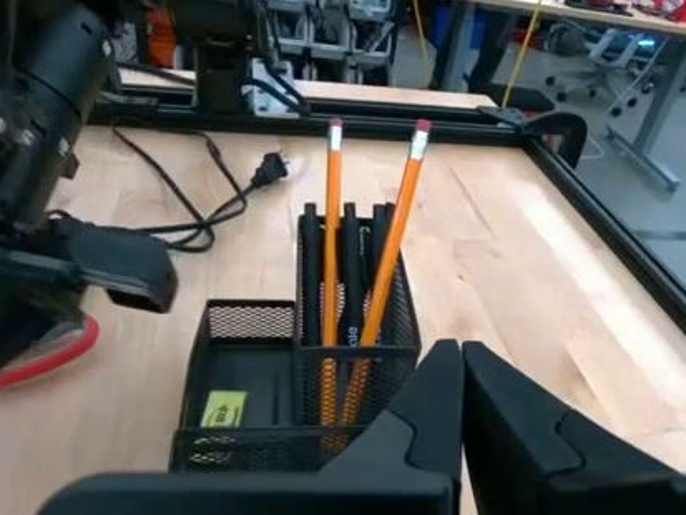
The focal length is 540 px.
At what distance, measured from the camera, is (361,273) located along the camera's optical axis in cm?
26.9

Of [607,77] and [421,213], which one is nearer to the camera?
[421,213]

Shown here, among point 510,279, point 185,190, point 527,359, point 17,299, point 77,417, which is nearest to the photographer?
point 17,299

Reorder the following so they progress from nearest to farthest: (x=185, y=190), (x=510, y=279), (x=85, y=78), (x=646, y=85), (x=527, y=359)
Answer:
1. (x=85, y=78)
2. (x=527, y=359)
3. (x=510, y=279)
4. (x=185, y=190)
5. (x=646, y=85)

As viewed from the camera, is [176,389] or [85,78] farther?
[176,389]

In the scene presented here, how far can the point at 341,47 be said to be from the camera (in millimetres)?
2111

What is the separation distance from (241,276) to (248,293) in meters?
0.019

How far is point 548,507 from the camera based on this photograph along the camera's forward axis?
0.054m

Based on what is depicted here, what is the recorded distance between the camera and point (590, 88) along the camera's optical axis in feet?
11.124

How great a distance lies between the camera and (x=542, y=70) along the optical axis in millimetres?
3461

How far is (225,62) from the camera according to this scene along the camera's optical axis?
56.8 centimetres

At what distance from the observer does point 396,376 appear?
241 mm

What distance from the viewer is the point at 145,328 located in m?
0.359

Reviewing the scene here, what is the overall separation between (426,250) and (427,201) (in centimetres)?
8.3

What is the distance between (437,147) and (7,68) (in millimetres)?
475

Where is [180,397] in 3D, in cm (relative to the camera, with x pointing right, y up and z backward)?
(-9.1, -8.0, -31.6)

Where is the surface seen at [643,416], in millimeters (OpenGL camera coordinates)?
(197, -104, -329)

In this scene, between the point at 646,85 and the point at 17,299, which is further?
the point at 646,85

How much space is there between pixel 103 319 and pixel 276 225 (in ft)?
0.518

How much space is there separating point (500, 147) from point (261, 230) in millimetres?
344

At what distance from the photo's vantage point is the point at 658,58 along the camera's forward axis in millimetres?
2762

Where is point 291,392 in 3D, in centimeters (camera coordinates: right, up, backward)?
(-2.9, -8.0, -32.2)

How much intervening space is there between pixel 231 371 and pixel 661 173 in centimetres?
287.9
